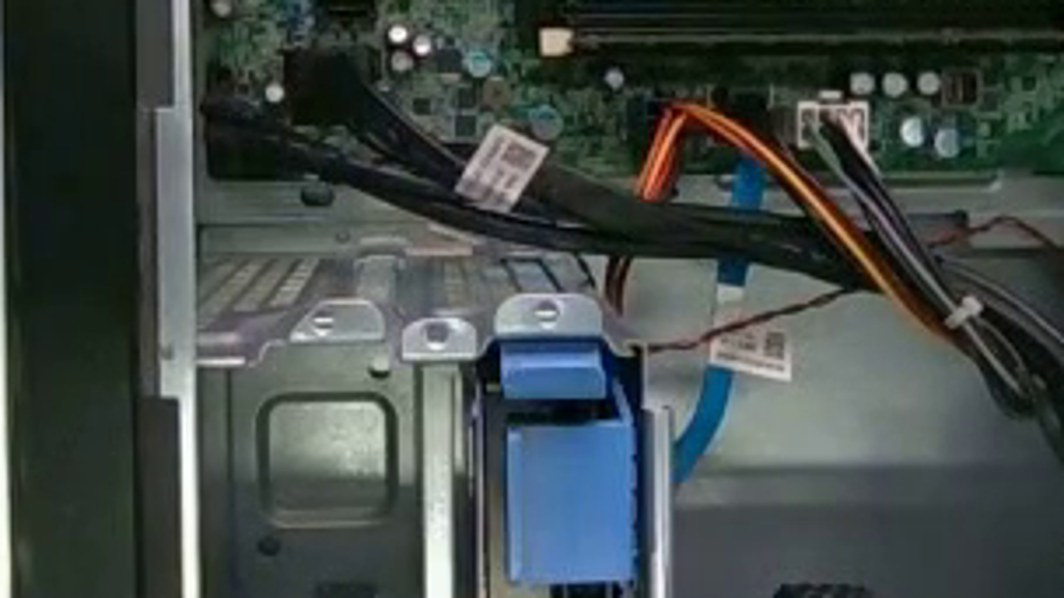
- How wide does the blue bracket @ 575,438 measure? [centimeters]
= 2.1
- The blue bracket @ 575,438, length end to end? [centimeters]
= 4.1
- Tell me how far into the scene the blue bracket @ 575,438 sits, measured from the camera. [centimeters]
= 22.7
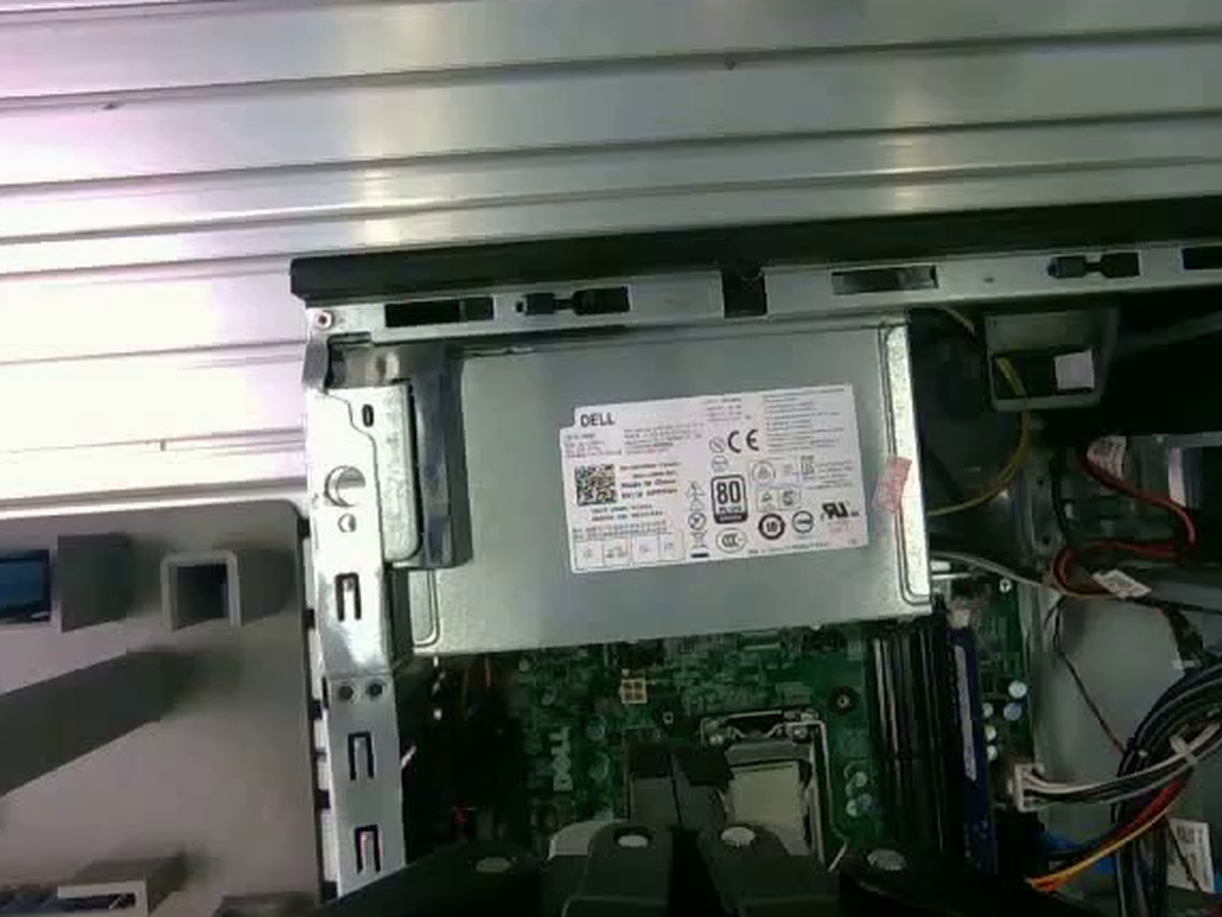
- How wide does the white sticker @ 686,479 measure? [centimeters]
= 4.3
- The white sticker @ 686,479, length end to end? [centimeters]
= 7.7
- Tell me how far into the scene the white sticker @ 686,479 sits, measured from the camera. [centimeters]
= 21.9
